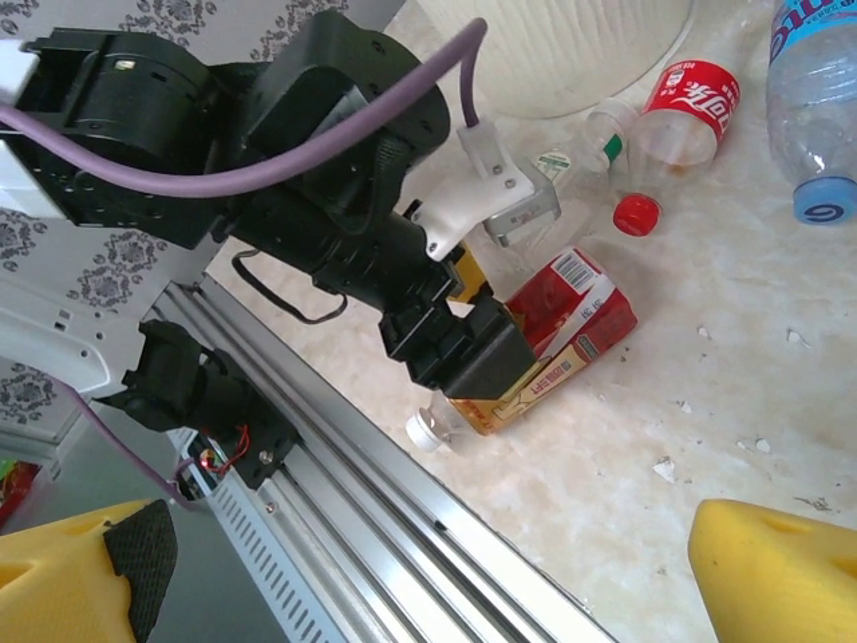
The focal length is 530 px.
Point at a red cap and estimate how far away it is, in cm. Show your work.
Pixel: (635, 217)
Opposite edges: (617, 205), (656, 224)
Size in the image = √((656 - 617)² + (224 - 205)²) = 43 px
Real size ≈ 3.0 cm
Depth = focal length · real size / size in the image = 530 · 3.0 / 43 = 37.0 cm
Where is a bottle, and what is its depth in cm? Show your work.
Pixel: (676, 134)
Opposite edges: (650, 94), (726, 129)
Size in the image = √((726 - 650)² + (129 - 94)²) = 84 px
Real size ≈ 5.9 cm
Depth = focal length · real size / size in the image = 530 · 5.9 / 84 = 37.2 cm
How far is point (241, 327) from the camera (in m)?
0.645
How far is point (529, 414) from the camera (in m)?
0.397
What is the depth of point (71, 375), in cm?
41.5
